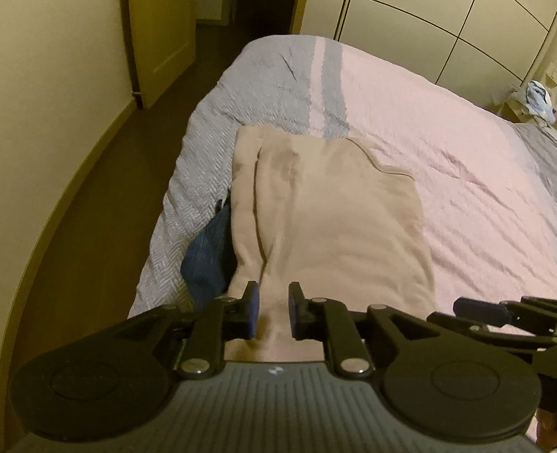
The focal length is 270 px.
- Where along the depth axis is the dark blue garment at column 208, row 255, counting from the camera? [inches] Leave out the unit.
= 9.3
- How far away from the viewer does the point at column 244, row 30 sit? [inches] Leave out the unit.
= 90.0
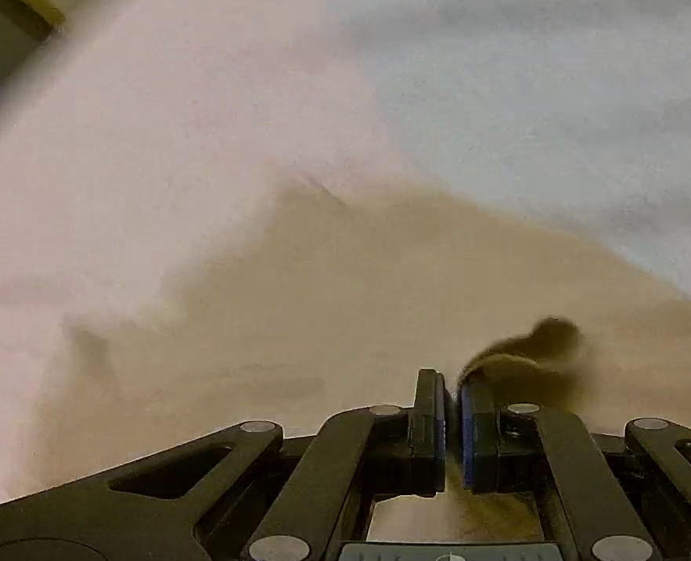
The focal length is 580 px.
- Where along the depth axis is the point at column 145, row 523, counting from the camera? [inches] Leave out the unit.
= 2.6
- How far away from the viewer does the T-shirt at column 335, row 296 sit? [inches] Leave out the unit.
= 10.8
